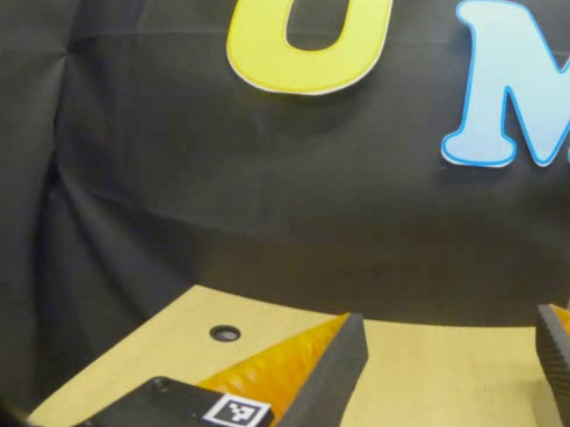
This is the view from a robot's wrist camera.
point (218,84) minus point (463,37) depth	16.0 centimetres
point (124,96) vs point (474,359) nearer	Point (474,359)
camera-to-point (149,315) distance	92.0 centimetres
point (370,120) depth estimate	60.6 centimetres
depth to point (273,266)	75.1 centimetres
